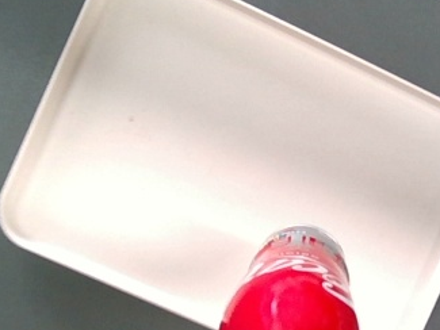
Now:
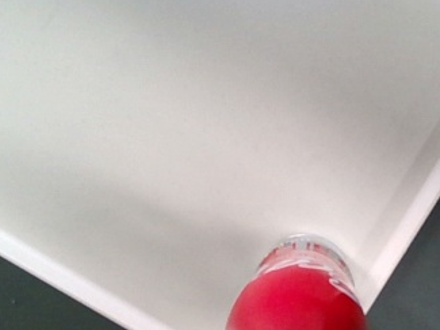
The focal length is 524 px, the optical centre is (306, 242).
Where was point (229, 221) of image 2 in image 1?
hidden
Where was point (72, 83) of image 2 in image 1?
[232, 208]
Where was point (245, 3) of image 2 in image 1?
[331, 150]
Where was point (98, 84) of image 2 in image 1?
[248, 207]
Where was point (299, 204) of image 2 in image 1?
[376, 264]
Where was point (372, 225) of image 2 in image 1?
[421, 270]
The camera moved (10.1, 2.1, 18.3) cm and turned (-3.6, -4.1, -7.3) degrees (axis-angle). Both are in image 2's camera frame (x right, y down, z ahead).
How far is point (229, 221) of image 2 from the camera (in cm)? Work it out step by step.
In image 1: hidden, so can't triangulate
Depth by eye ~ 29.1 cm
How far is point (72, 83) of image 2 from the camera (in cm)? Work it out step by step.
In image 1: (232, 208)
Lens distortion: small
Corrected for the turn = (232, 208) rotated by (3.6, 4.1, 7.3) degrees = (276, 168)
Parallax in x = 276 - 72 = 204 px
Pixels from centre = 276 - 306 = -30 px
Depth = (focal length * move right - pixels from centre * move ahead) / parallax = (524 * 10.1 - (-30) * 18.3) / 204 = (5292.4 - (-549)) / 204 = 5841.4 / 204 = 28.6 cm
